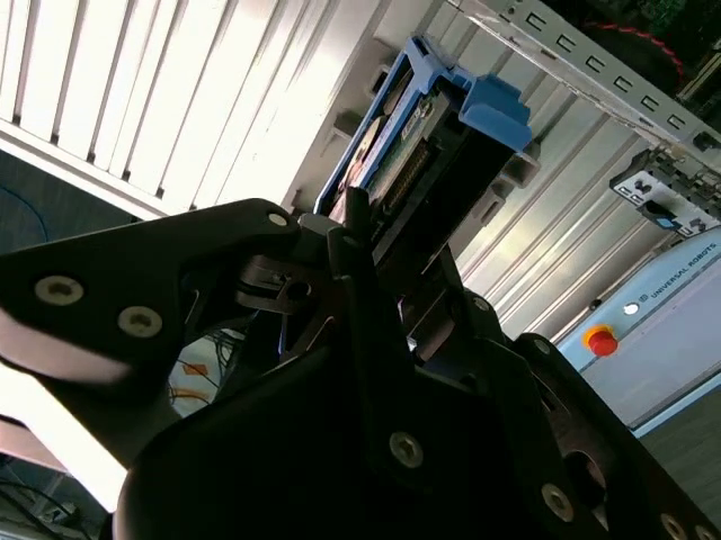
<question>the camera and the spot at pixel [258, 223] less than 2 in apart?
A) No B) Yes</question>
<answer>A</answer>
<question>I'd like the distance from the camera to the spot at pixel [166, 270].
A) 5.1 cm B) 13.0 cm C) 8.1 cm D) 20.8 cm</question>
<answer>C</answer>
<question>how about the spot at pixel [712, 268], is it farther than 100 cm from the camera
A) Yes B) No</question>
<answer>B</answer>
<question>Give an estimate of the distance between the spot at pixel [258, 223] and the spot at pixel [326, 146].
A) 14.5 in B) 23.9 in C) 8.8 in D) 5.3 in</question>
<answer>A</answer>
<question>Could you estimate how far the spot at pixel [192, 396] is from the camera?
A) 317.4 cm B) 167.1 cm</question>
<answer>B</answer>
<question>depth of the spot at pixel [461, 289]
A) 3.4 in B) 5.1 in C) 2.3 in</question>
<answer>B</answer>
